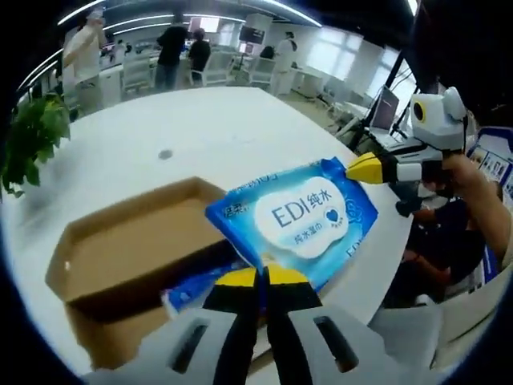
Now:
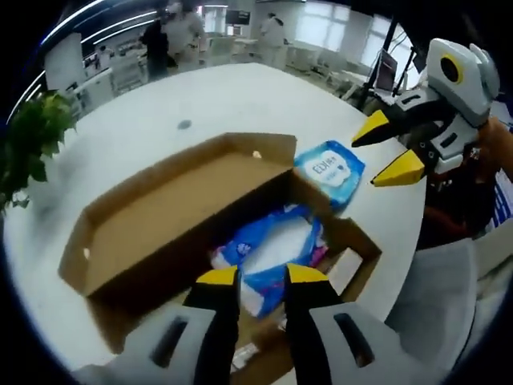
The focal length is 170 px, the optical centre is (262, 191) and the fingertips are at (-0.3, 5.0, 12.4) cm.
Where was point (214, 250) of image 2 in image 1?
[163, 290]
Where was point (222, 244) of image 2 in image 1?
[171, 287]
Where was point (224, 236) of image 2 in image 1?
[172, 281]
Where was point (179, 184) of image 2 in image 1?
[147, 223]
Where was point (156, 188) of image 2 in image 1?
[128, 221]
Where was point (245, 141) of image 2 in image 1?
[205, 192]
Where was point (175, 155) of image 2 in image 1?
[146, 193]
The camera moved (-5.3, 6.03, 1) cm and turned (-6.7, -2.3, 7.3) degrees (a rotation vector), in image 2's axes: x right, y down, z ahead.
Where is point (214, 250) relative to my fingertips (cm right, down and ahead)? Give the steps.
Match in image 1: (163, 290)
Lens distortion: too large to triangulate
Depth: about 17.9 cm
Right of the camera: about -5.5 cm
Down from the camera: about 6.7 cm
From the fingertips = (right, down, depth) - fingertips = (-5.5, 6.7, 17.9) - (-0.3, 5.0, 12.4) = (-5.2, 1.7, 5.5) cm
Between the fingers? no
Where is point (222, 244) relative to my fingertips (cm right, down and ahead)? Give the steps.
Match in image 1: (171, 287)
Lens distortion: too large to triangulate
Depth: about 18.6 cm
Right of the camera: about -4.7 cm
Down from the camera: about 6.1 cm
From the fingertips = (right, down, depth) - fingertips = (-4.7, 6.1, 18.6) - (-0.3, 5.0, 12.4) = (-4.4, 1.1, 6.2) cm
Between the fingers? no
